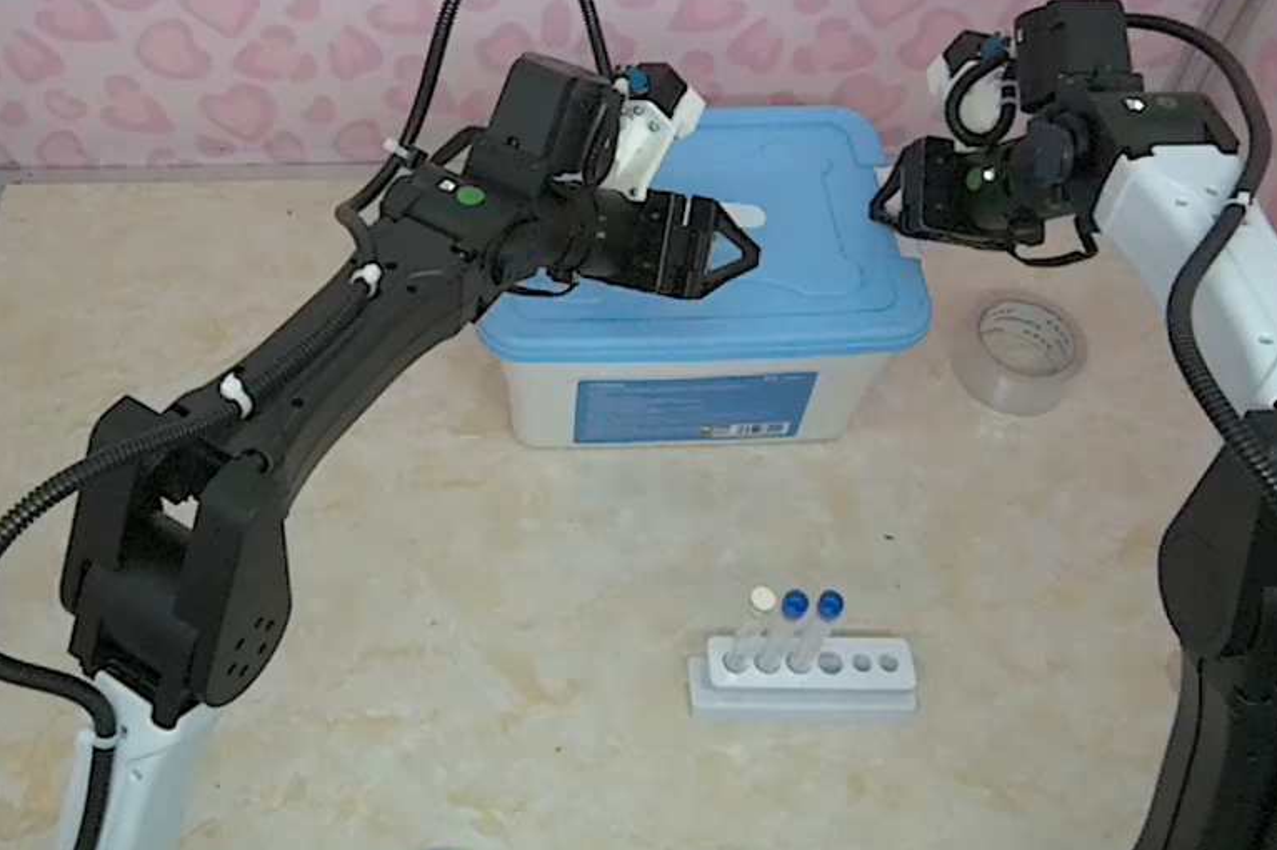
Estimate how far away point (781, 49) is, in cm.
116.2
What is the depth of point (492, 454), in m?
1.030
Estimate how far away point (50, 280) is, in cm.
115.6
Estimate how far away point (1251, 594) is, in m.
0.537
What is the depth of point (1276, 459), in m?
0.518
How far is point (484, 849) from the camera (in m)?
0.833
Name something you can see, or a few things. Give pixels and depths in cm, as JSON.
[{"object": "cork stoppered test tube", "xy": [762, 600], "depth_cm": 76.9}, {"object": "white test tube rack", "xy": [852, 677], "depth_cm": 85.8}, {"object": "white plastic storage bin", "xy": [776, 400], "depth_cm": 95.6}, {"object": "clear tape roll", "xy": [1021, 357], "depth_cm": 108.1}]
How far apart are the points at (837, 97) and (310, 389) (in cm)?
78.6
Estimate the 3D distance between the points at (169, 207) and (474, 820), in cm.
64.5
